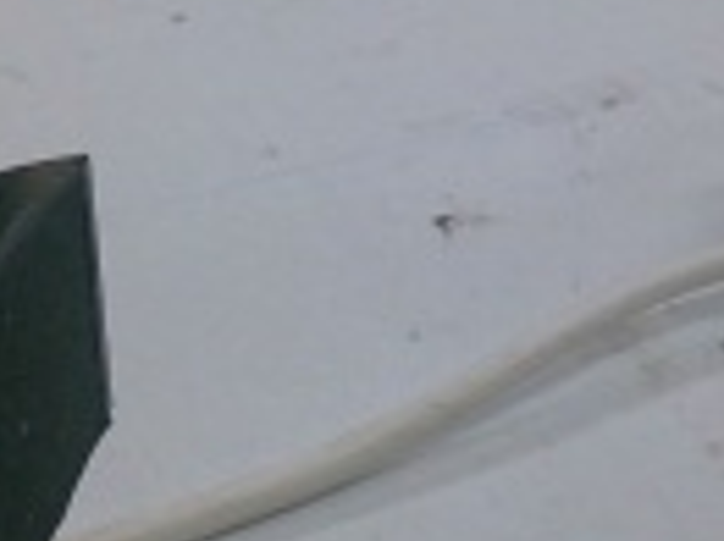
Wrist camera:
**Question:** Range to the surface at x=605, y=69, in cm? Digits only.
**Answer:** 35.1

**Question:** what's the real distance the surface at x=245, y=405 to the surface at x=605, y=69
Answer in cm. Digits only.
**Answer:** 17.2

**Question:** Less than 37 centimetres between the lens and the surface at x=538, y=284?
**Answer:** yes

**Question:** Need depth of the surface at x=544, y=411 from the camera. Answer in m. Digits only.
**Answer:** 0.229

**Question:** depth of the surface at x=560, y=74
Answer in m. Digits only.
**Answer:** 0.348

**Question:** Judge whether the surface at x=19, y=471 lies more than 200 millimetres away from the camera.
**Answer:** no

